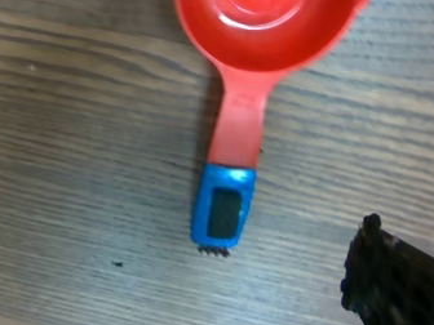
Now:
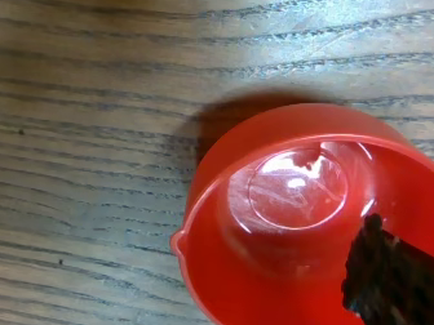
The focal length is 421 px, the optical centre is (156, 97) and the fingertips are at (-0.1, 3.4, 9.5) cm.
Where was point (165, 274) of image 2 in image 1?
[164, 56]
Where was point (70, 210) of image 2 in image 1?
[95, 3]
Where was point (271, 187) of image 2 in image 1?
out of view
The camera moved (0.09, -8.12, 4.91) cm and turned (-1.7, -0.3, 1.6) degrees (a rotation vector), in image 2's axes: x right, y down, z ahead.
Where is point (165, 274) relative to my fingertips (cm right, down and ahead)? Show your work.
Same point in image 1: (164, 56)
Lens distortion: small
Without the rotation = (164, 56) rotated by (1.7, 0.3, -1.6) degrees = (165, 43)
Parallax in y = 43 - 274 = -231 px
Pixels from centre = 43 - 97 = -54 px
Depth = (focal length × move down - pixels from centre × move ahead) / parallax = (421 × (-8.12) - (-54) × 4.91) / (-231) = (-3418.52 - (-265.14)) / (-231) = -3153.38 / (-231) = 13.7 cm
Right of the camera = (x - centre x) × depth / focal length = (165 - 156) × 13.7 / 421 = 0.3 cm
Down from the camera = (y - centre y) × depth / focal length = (274 - 97) × 13.7 / 421 = 5.8 cm
From the fingertips = (right, down, depth) - fingertips = (0.3, 5.8, 13.7) - (-0.1, 3.4, 9.5) = (0.4, 2.4, 4.2) cm
Would closing now pinch that exact spot? no
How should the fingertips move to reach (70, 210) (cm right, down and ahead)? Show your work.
Same point in image 1: (95, 3)
Lens distortion: small
Without the rotation = (95, 3) rotated by (1.7, 0.3, -1.6) degrees = (94, -8)
Parallax in y = -8 - 210 = -218 px
Pixels from centre = -8 - 97 = -105 px
Depth = (focal length × move down - pixels from centre × move ahead) / parallax = (421 × (-8.12) - (-105) × 4.91) / (-218) = (-3418.52 - (-515.55)) / (-218) = -2902.97 / (-218) = 13.3 cm
Right of the camera = (x - centre x) × depth / focal length = (70 - 156) × 13.3 / 421 = -2.7 cm
Down from the camera = (y - centre y) × depth / focal length = (210 - 97) × 13.3 / 421 = 3.6 cm
From the fingertips = (right, down, depth) - fingertips = (-2.7, 3.6, 13.3) - (-0.1, 3.4, 9.5) = (-2.6, 0.2, 3.8) cm
Would closing now pinch that exact spot? no
